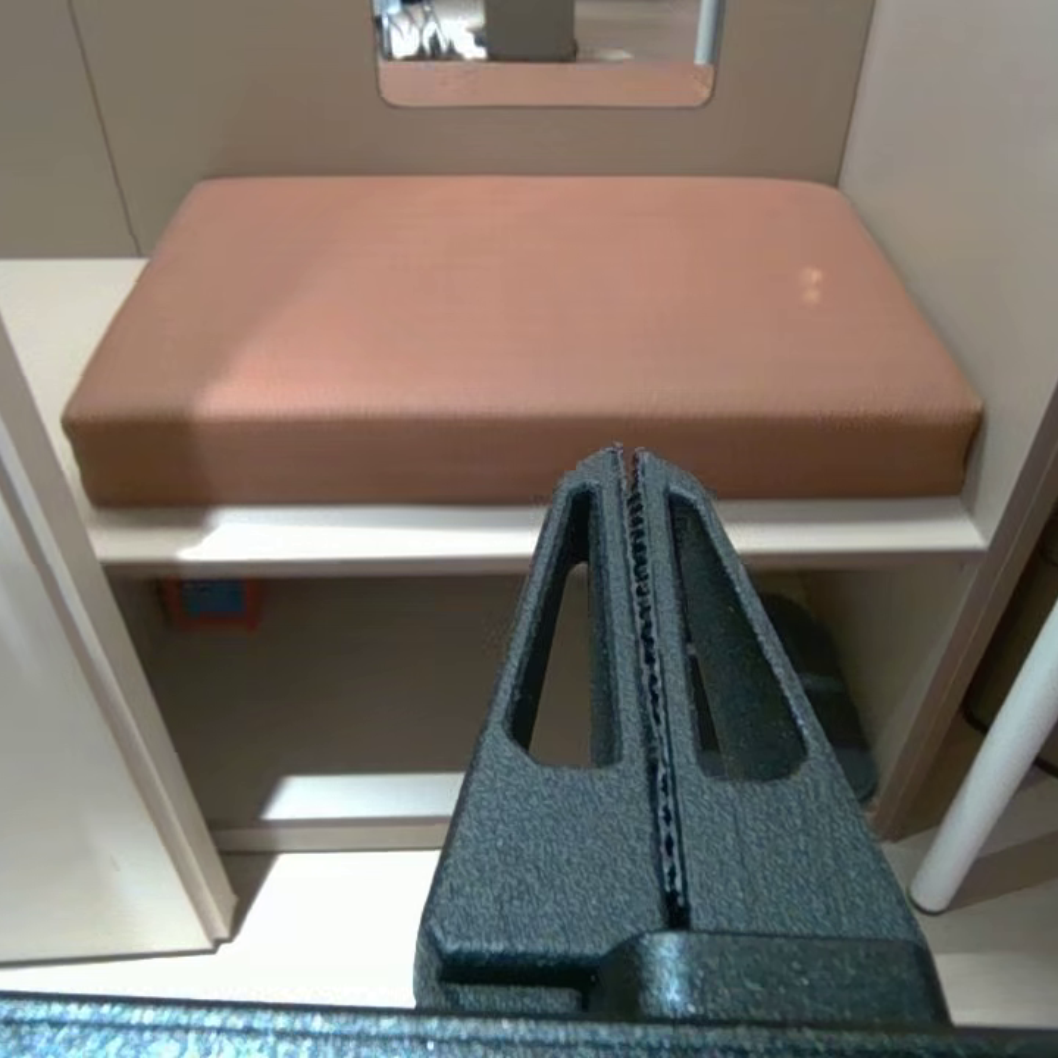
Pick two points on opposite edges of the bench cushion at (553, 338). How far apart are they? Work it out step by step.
Real size ≈ 66.9 cm
Opposite edges: (102, 343), (934, 334)
Size in the image = sqrt((934 - 102)^2 + (343 - 334)^2) = 832 px
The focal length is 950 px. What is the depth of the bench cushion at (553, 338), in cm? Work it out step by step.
Distance = focal length * real size / size in the image = 950 * 66.9 / 832 = 76.4 cm
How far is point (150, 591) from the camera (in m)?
1.07
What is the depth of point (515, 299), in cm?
80.6
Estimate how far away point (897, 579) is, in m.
0.89
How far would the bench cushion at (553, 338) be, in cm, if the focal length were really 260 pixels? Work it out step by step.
Distance = focal length * real size / size in the image = 260 * 66.9 / 832 = 20.9 cm
